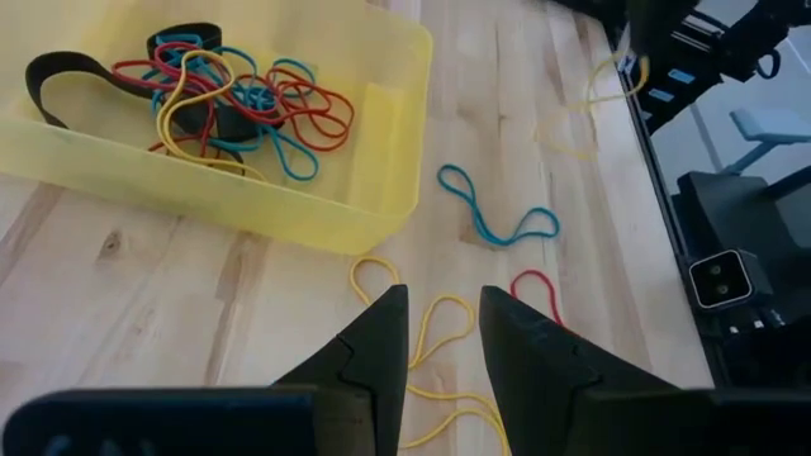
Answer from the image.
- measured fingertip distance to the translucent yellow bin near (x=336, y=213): 0.125 m.
